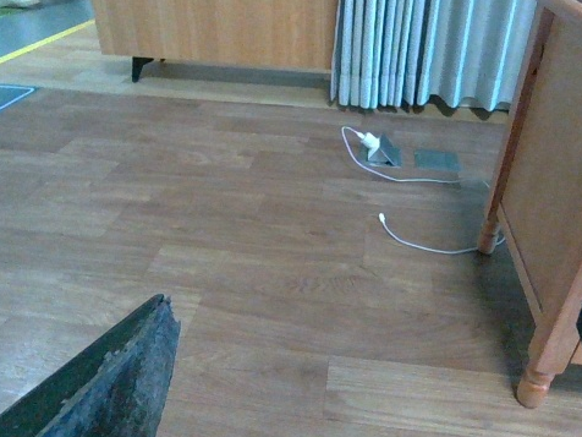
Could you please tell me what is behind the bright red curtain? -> The curtain is light blue, not red.
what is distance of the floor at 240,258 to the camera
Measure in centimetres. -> ~99.7cm
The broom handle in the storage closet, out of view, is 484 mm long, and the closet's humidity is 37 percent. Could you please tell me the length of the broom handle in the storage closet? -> The broom handle is 484 mm long.
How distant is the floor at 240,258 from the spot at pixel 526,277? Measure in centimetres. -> ~53.7cm
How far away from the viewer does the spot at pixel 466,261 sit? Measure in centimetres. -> ~98.6cm
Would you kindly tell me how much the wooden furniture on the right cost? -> I'm sorry, but I can't tell its price from the photo.
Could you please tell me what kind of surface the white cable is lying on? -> A wood-look plank floor.
